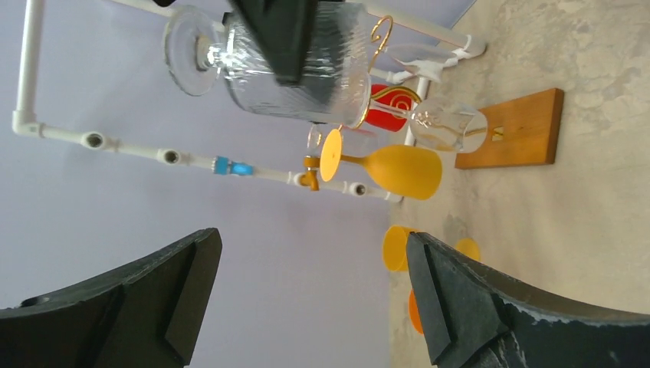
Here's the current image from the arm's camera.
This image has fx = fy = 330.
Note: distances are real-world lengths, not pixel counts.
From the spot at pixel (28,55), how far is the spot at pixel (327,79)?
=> Approx. 75.6 centimetres
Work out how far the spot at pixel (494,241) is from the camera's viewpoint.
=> Approx. 58.8 centimetres
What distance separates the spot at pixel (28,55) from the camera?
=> Approx. 62.5 centimetres
